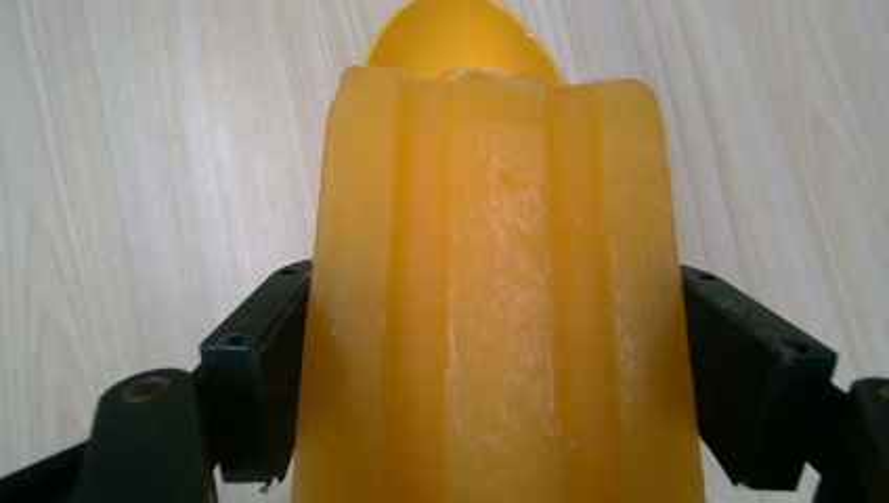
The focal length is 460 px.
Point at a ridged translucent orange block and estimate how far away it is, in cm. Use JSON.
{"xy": [493, 304], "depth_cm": 7.5}
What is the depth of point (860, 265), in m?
0.205
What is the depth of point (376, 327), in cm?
7.5
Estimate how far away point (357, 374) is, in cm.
7.4
